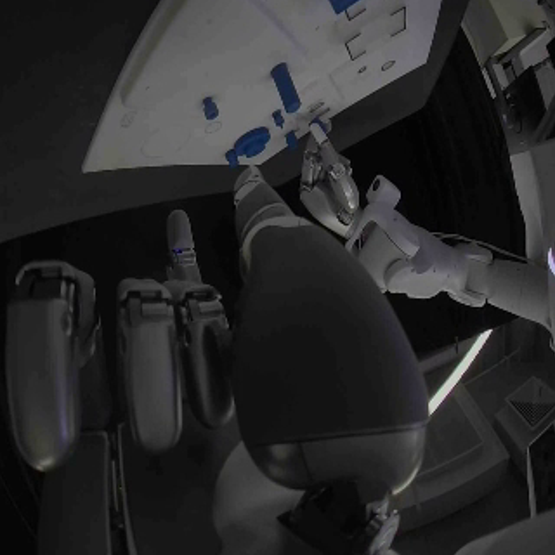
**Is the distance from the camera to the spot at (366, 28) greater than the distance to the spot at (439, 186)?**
No

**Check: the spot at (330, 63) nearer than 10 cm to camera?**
No

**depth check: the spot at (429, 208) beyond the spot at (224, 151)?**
Yes

